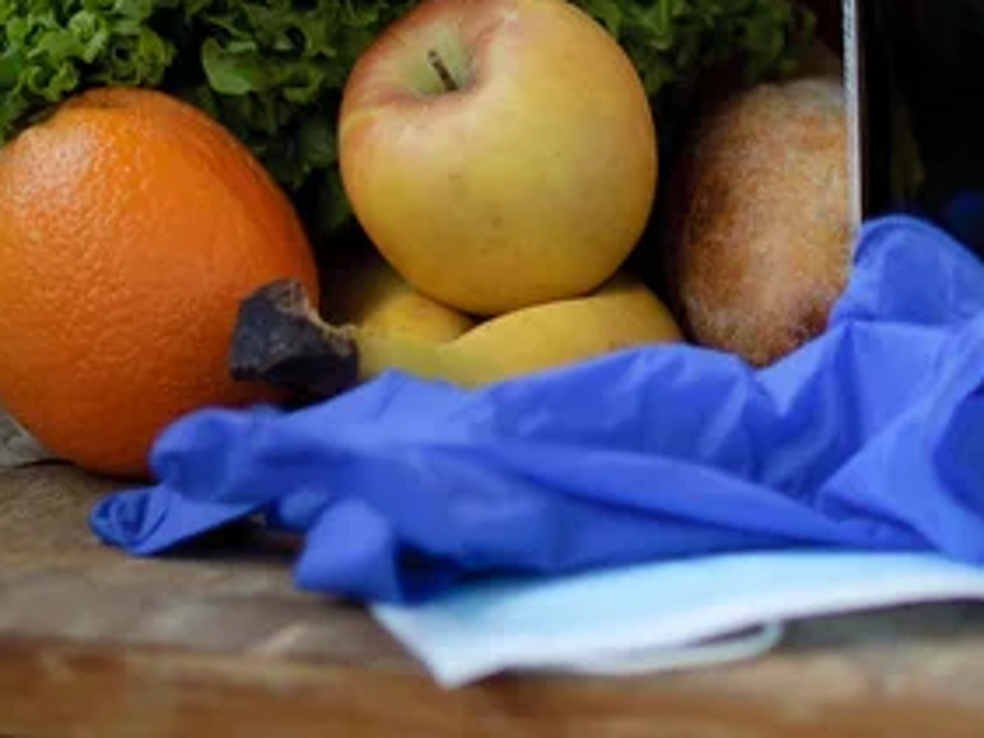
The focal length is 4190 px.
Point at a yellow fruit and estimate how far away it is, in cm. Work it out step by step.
Pixel: (456, 362)
Endpoints: (232, 355), (677, 327)
Span in pixels = sqrt((677 - 232)**2 + (355 - 327)**2) = 446 px
Actual span ~ 9.9 cm
Depth = focal length * actual span / span in pixels = 4190 * 9.9 / 446 = 93.0 cm
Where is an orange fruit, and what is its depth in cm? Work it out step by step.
Pixel: (117, 271)
Endpoints: (40, 442), (187, 106)
Span in pixels = sqrt((187 - 40)**2 + (442 - 106)**2) = 367 px
Actual span ~ 8.1 cm
Depth = focal length * actual span / span in pixels = 4190 * 8.1 / 367 = 92.5 cm
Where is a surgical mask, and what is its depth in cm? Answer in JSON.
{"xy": [828, 585], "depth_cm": 80.8}
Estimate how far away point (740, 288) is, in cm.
96.3
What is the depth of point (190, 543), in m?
0.877
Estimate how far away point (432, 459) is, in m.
0.822
